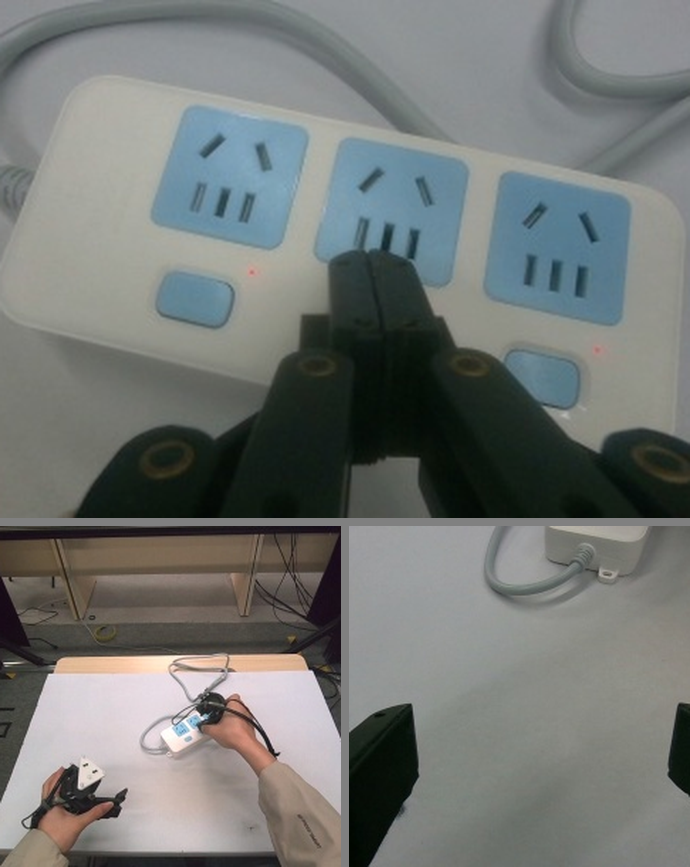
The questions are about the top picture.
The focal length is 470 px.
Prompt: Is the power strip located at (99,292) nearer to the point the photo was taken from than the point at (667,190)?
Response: yes

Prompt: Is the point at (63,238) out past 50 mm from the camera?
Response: yes

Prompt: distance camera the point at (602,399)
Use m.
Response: roughly 0.111 m

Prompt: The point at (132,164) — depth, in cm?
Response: roughly 11.8 cm

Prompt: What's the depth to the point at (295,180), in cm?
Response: roughly 11.9 cm

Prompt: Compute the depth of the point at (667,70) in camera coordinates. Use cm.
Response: roughly 16.7 cm

